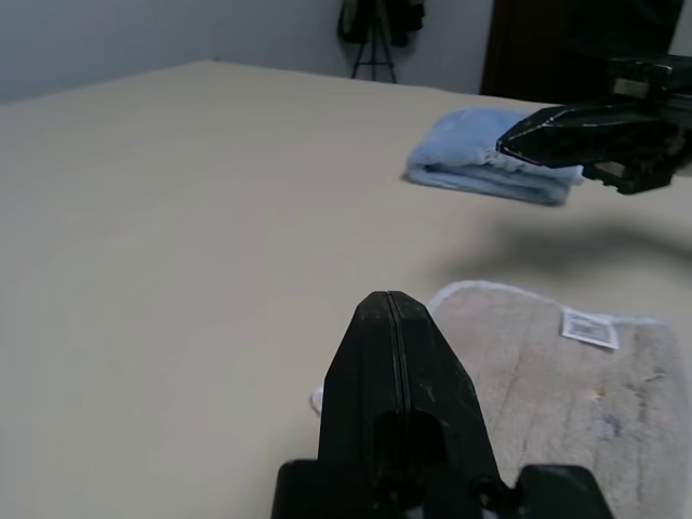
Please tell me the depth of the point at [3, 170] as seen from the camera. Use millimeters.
It's 511 mm away.
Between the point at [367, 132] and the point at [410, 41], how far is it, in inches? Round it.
Estimated: 81 in.
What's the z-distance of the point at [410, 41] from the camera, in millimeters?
2320 mm.
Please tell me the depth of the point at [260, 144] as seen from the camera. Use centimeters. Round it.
56 cm.
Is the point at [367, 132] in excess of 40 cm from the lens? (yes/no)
yes
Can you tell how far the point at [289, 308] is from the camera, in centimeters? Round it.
I'd say 29 cm.
